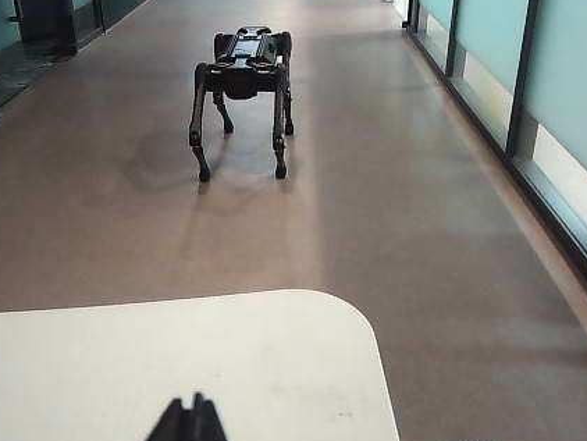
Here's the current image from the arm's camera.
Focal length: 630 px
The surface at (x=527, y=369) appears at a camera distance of 138 cm.
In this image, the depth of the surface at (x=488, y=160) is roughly 229 cm.
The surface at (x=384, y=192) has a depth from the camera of 208 cm.
